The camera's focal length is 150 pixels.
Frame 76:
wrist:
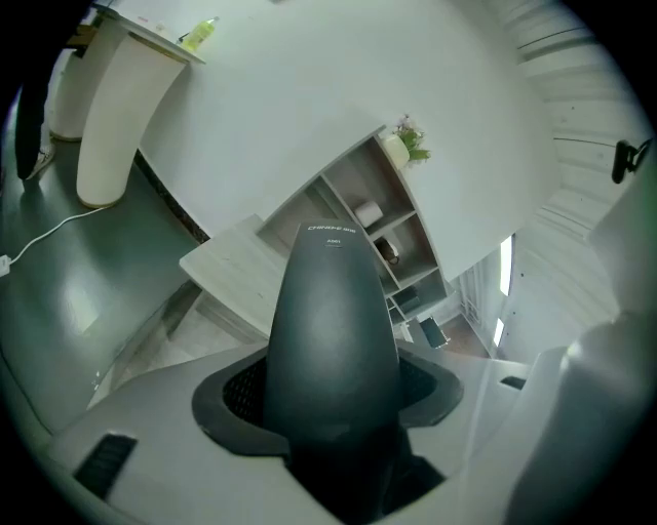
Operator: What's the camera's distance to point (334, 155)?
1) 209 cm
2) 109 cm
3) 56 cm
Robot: 3)
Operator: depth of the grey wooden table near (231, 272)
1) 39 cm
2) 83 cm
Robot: 1)
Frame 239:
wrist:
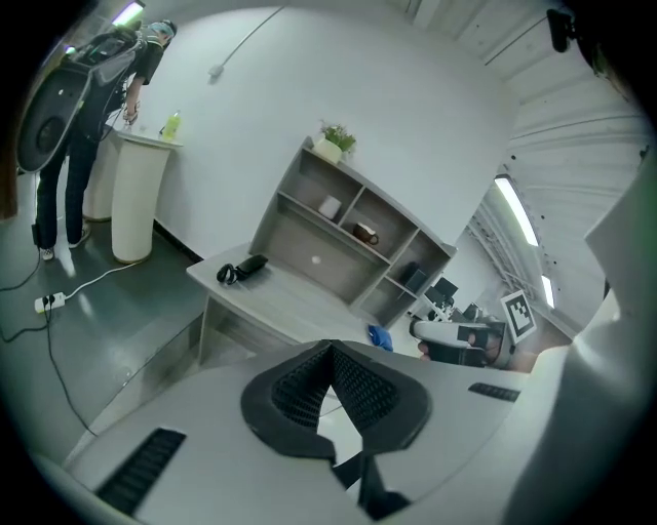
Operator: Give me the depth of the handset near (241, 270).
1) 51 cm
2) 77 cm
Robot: 1)
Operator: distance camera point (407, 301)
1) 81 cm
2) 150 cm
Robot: 1)
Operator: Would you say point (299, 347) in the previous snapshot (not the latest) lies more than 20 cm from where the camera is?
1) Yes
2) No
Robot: 2)
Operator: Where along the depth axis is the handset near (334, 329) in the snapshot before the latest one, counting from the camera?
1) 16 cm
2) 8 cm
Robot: 2)
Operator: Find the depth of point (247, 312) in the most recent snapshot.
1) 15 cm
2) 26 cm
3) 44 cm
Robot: 3)
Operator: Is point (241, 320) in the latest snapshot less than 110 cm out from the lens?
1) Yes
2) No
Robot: 1)
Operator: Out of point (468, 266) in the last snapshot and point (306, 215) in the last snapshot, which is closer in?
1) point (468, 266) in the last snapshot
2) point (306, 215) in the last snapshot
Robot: 2)
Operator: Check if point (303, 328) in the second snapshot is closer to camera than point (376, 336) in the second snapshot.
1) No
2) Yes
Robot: 2)
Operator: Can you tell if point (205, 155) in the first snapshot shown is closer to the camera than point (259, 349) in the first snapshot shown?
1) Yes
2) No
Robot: 2)
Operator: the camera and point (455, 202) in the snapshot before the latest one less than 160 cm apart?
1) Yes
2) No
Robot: 1)
